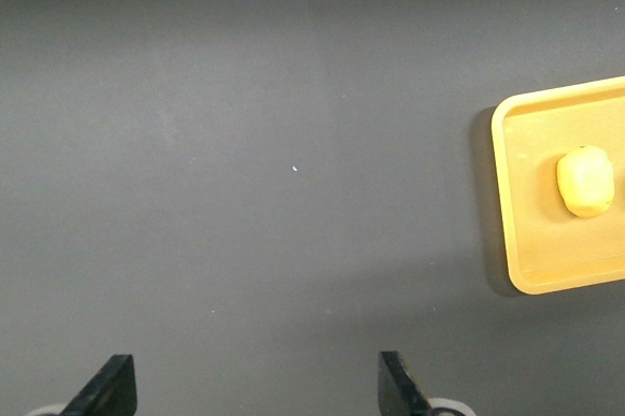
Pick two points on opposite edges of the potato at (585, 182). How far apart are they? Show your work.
Actual size ≈ 9.2 cm
Endpoints: (583, 146), (587, 217)
Size in pixels = √((587 − 583)² + (217 − 146)²) = 71 px
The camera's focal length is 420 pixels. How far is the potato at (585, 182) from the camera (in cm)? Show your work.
Depth = focal length × actual size ÷ size in pixels = 420 × 9.2 ÷ 71 = 54.4 cm
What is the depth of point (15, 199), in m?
0.56
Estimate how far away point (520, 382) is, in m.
0.59
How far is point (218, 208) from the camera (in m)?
0.56
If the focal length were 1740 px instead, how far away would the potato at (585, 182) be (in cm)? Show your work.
Depth = focal length × actual size ÷ size in pixels = 1740 × 9.2 ÷ 71 = 225.5 cm
